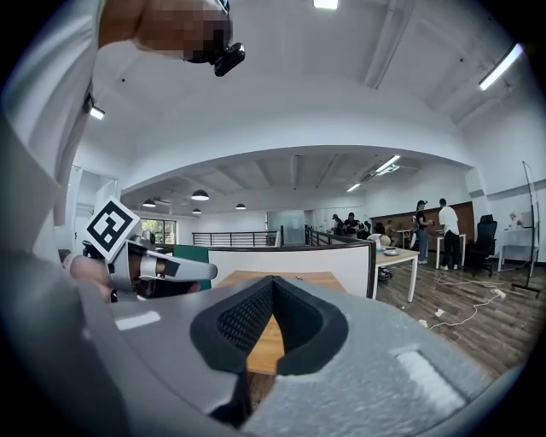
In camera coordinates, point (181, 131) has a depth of 162.0 cm.
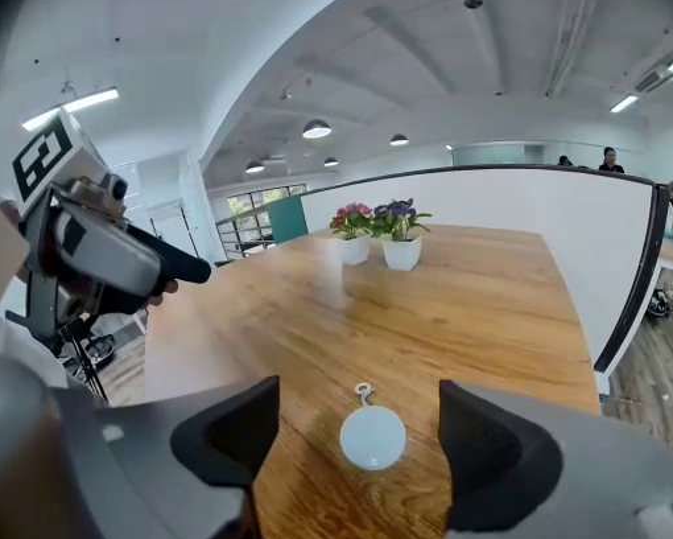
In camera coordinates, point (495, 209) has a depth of 59.3 cm.
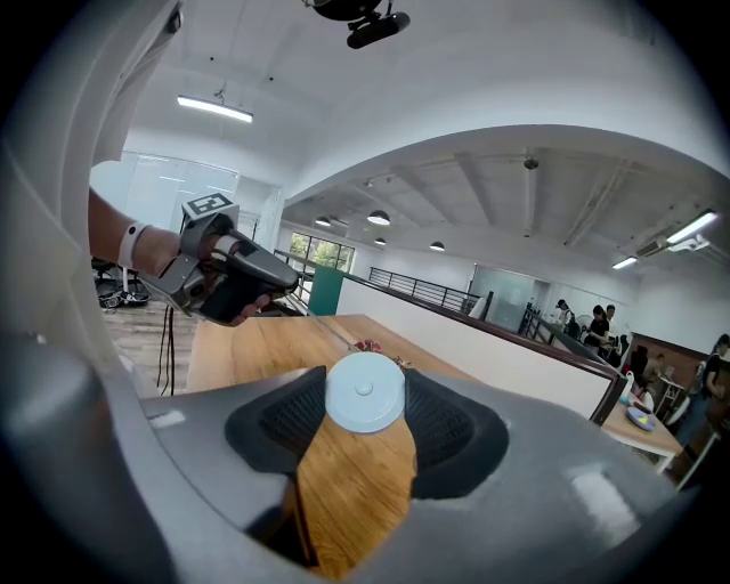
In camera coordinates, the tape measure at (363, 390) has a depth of 9.2 cm.
